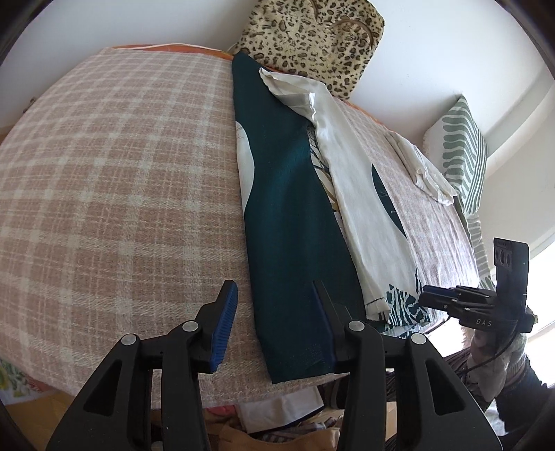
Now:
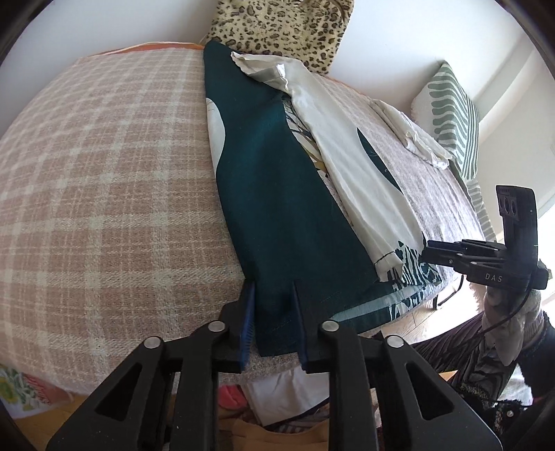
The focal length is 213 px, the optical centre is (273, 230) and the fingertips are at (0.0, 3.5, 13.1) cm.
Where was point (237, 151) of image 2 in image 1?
[265, 189]
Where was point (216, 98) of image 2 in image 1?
[245, 122]
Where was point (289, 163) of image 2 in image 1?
[310, 204]
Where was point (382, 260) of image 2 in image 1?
[373, 303]
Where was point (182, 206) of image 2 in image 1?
[213, 242]
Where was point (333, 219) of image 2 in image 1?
[341, 260]
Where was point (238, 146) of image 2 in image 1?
[266, 183]
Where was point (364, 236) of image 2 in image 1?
[362, 277]
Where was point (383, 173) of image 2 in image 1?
[390, 215]
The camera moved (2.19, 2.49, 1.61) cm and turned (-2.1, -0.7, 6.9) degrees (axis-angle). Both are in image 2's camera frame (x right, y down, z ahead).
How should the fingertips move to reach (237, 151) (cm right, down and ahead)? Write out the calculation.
Same point in image 1: (265, 189)
Lens distortion: too large to triangulate
Estimated depth: about 17.4 cm
Right of the camera: about -3.1 cm
Down from the camera: about -6.8 cm
From the fingertips = (right, down, depth) - fingertips = (-3.1, -6.8, 17.4) - (0.0, 3.5, 13.1) = (-3.1, -10.3, 4.3) cm
Is that point where the fingertips would close? no
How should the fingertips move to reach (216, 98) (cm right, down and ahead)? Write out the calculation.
Same point in image 1: (245, 122)
Lens distortion: too large to triangulate
Estimated depth: about 21.1 cm
Right of the camera: about -6.8 cm
Down from the camera: about -15.6 cm
From the fingertips = (right, down, depth) - fingertips = (-6.8, -15.6, 21.1) - (0.0, 3.5, 13.1) = (-6.8, -19.1, 8.0) cm
Is that point where the fingertips would close? no
